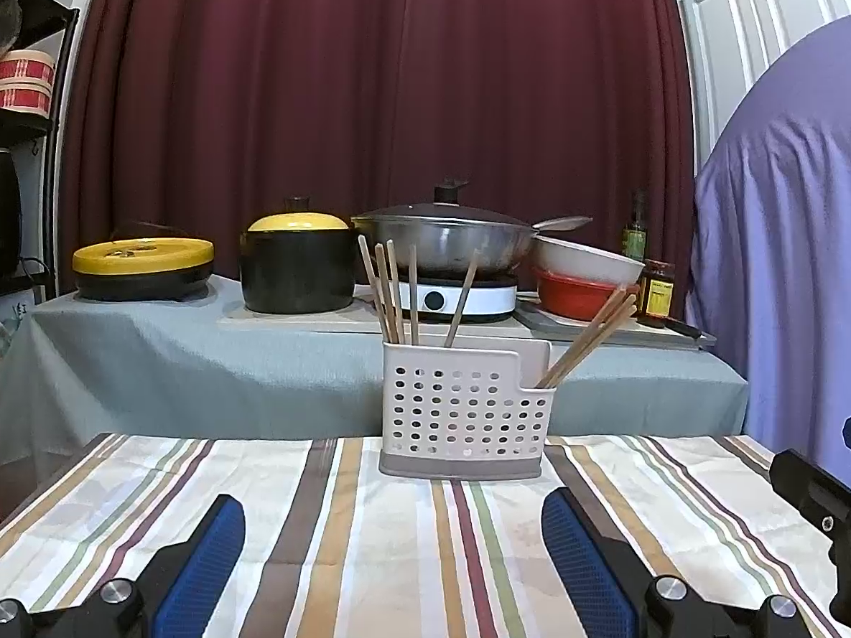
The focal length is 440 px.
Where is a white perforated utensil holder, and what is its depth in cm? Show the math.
Pixel: (464, 413)
Edges: (384, 406), (549, 411)
Span in the image = √((549 − 384)² + (411 − 406)²) = 165 px
True span ≈ 17.9 cm
Distance from the camera = focal length × true span ÷ span in the image = 440 × 17.9 ÷ 165 = 47.7 cm
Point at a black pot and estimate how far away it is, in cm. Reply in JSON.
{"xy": [296, 257], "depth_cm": 69.5}
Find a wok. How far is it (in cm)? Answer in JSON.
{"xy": [448, 232], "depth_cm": 61.2}
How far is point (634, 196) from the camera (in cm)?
76.3
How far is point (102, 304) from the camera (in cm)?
63.4
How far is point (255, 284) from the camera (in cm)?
72.3
